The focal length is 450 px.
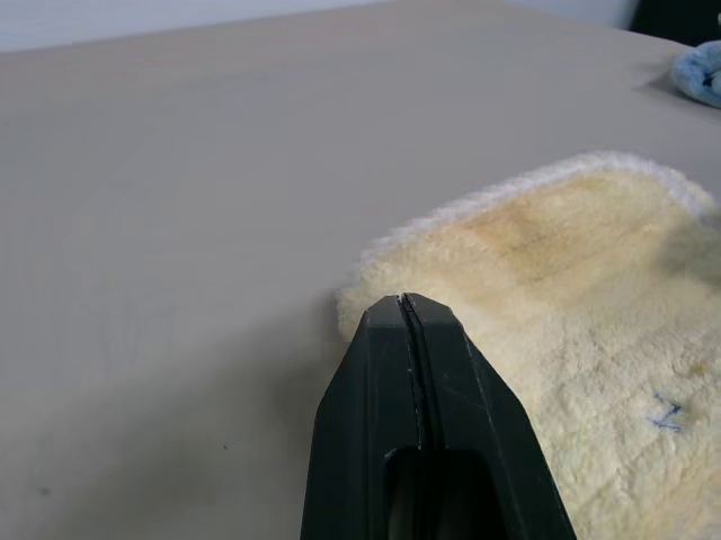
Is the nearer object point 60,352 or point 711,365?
point 711,365

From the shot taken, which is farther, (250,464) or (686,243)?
(686,243)

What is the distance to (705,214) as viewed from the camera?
17.8 cm

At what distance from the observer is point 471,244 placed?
0.14 meters

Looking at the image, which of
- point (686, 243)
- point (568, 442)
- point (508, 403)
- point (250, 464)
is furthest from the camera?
point (686, 243)

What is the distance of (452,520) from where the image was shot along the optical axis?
62 mm

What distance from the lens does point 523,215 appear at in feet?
0.51

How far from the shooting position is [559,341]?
0.13 metres

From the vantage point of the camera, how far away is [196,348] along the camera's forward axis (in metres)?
0.17

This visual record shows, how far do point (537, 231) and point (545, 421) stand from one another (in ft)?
0.23

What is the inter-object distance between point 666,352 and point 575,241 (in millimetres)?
47

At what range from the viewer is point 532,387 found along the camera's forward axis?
0.12 m

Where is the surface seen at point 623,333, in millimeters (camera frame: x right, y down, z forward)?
(82, 19, 137)

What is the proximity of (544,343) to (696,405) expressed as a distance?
0.04 meters

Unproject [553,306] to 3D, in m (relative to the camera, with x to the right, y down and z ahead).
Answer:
(0.061, 0.011, 0.140)

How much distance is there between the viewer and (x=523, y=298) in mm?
139

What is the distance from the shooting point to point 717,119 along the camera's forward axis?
0.36m

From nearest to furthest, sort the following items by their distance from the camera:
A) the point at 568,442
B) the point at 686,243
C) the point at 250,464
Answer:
the point at 568,442 → the point at 250,464 → the point at 686,243

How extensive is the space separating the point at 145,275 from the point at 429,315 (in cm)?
16.3

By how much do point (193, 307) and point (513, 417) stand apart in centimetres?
15.3

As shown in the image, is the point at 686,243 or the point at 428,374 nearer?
the point at 428,374

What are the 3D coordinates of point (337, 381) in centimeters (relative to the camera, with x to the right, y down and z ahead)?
(-0.4, 1.7, 6.8)

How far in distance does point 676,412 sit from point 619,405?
0.01 m
